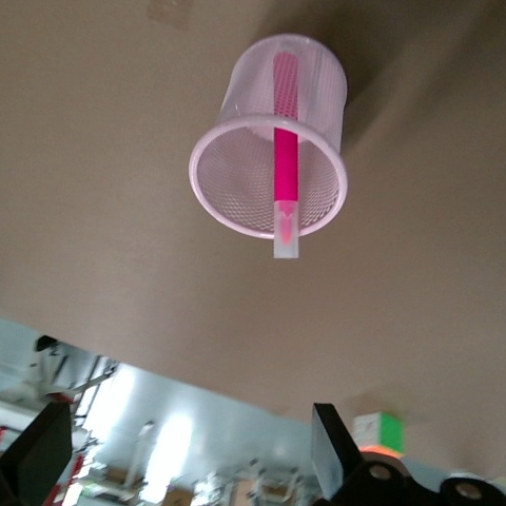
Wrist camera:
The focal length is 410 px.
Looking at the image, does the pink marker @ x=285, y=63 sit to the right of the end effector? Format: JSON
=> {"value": true}
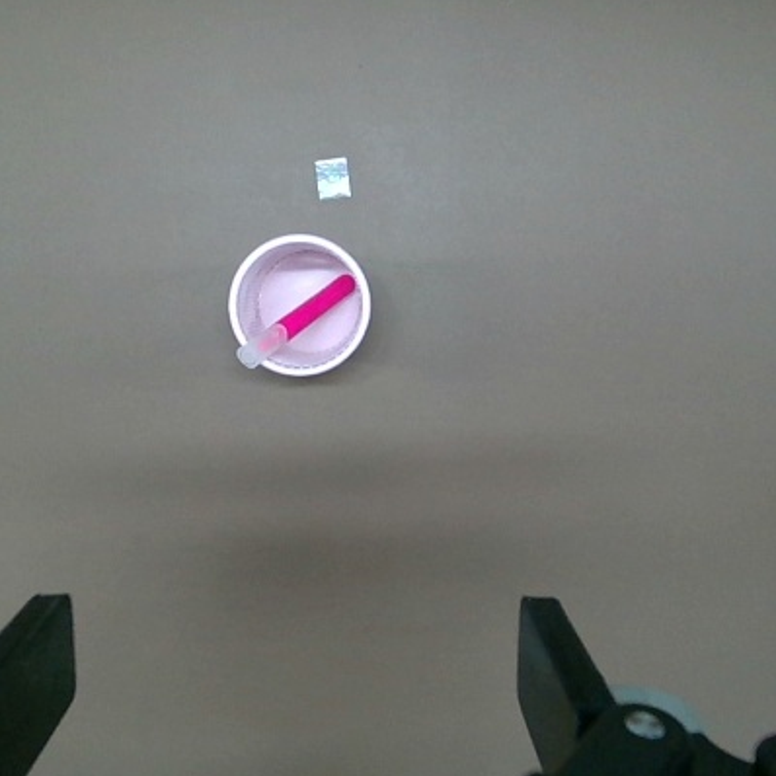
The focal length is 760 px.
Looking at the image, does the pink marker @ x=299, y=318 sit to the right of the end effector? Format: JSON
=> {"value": false}
